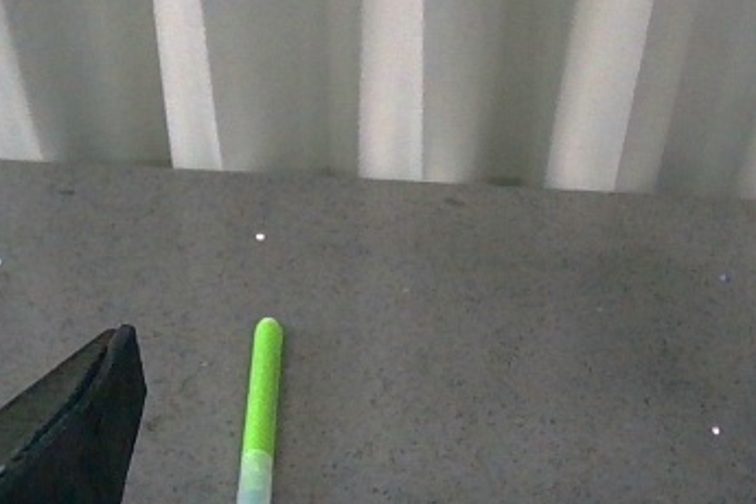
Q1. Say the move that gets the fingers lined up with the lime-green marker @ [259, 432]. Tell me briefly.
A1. Shift 8.3 cm to the left and 25.8 cm down.

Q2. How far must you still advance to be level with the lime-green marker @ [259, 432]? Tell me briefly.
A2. That'd be 23.8 cm.

